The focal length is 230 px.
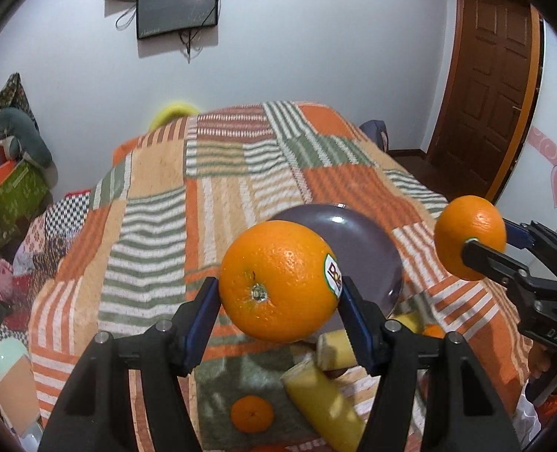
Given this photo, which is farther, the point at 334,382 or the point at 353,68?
the point at 353,68

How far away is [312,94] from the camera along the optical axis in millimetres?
1228

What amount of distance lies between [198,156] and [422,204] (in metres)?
0.44

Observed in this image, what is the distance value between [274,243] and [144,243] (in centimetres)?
28.9

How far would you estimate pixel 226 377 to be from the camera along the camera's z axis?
183 millimetres

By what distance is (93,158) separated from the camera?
0.98 m

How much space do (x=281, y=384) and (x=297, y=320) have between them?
144mm

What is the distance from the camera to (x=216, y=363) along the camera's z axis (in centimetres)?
19.2

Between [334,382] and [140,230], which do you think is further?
[140,230]

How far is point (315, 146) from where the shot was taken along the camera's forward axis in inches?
18.44

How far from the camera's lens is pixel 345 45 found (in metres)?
1.02

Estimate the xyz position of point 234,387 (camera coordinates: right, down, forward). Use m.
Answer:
(-0.043, 0.156, 0.176)

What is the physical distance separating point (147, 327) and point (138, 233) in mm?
155

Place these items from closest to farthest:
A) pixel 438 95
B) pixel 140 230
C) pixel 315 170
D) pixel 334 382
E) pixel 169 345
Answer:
pixel 169 345
pixel 334 382
pixel 140 230
pixel 315 170
pixel 438 95

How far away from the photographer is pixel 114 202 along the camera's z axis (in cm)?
34.4

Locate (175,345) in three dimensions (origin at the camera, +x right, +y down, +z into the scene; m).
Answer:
(-0.036, 0.042, 0.066)

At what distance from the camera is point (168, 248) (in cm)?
30.5

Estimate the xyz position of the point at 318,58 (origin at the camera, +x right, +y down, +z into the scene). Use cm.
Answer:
(23.2, -98.7, 106.1)

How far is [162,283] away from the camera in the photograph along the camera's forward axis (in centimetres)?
26.3

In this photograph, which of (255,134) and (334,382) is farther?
(255,134)

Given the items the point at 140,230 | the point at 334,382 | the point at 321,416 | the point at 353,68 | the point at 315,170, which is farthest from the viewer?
the point at 353,68

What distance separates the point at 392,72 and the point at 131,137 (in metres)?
1.79

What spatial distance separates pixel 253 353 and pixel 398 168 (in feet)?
1.69
